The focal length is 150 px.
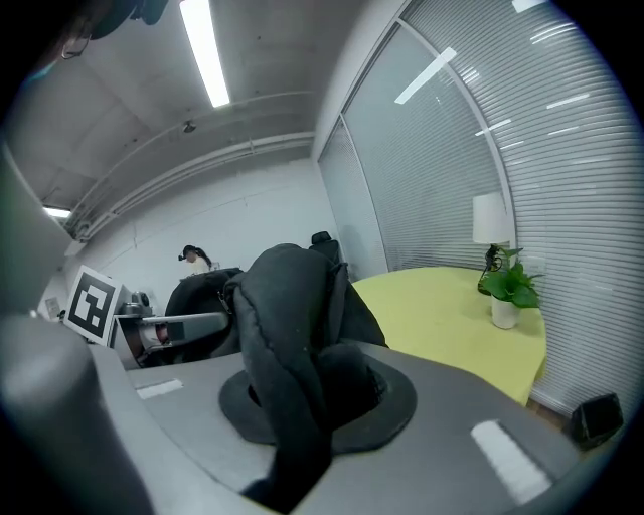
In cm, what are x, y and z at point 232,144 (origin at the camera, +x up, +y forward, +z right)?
(194.8, 200.4, -151.6)

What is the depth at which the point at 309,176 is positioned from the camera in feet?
8.320

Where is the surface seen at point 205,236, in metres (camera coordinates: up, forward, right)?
(0.387, 2.292, -2.054)

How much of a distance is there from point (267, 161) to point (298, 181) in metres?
0.722

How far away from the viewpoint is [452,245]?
779mm

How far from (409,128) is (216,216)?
289.0cm

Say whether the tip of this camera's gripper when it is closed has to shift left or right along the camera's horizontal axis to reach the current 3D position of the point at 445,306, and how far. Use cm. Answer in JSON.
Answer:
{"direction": "right", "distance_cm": 50.0}

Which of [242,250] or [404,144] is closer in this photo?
[404,144]

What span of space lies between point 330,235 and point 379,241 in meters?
1.246

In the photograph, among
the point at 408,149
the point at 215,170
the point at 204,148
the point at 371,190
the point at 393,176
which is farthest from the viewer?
the point at 215,170

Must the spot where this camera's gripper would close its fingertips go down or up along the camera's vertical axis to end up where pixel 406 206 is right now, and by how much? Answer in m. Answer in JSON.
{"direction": "up", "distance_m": 0.454}

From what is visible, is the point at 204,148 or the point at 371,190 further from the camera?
the point at 204,148

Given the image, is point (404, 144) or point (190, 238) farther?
point (190, 238)

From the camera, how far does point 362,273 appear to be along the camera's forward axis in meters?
2.091

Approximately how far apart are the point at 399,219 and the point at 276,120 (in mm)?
2768

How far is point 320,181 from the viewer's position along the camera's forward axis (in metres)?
2.550

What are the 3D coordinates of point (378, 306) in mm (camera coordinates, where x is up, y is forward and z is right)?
(-232, 700, 276)

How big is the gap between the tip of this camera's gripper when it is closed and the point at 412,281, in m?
0.920

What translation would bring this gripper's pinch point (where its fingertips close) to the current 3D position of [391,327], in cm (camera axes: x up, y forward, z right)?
(-20.4, 40.6, 26.8)

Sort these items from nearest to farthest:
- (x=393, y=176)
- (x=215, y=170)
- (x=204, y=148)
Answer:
(x=393, y=176) → (x=204, y=148) → (x=215, y=170)

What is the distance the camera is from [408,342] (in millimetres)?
409

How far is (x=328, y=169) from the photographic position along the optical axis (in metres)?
2.106

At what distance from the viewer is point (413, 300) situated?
0.637 metres

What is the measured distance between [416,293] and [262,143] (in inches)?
103.37

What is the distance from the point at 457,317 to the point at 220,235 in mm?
3012

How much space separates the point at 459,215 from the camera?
0.680m

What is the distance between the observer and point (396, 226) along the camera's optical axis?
121.1 centimetres
